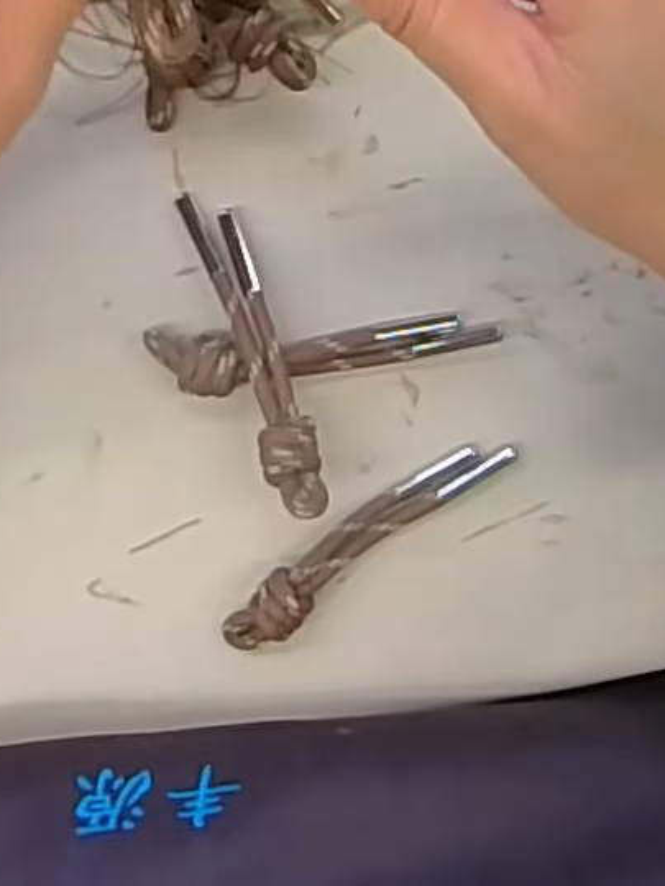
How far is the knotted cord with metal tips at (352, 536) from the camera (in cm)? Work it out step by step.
Edges: (229, 643), (480, 449)
True size ≈ 8.6 cm
Size in the image = sqrt((480 - 229)^2 + (643 - 449)^2) = 317 px
Focal length ≈ 1110 px
Depth = focal length * true size / size in the image = 1110 * 8.6 / 317 = 30.1 cm
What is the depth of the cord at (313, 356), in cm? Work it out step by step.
Edges: (150, 354), (503, 338)
True size ≈ 9.4 cm
Size in the image = sqrt((503 - 150)^2 + (354 - 338)^2) = 353 px
Depth = focal length * true size / size in the image = 1110 * 9.4 / 353 = 29.6 cm
